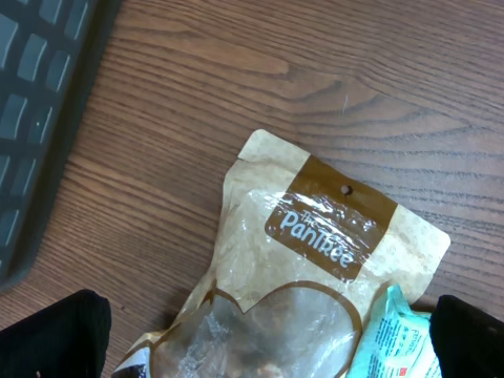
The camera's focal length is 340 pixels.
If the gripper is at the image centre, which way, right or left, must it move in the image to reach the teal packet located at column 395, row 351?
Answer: Right
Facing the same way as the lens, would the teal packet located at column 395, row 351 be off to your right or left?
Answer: Right
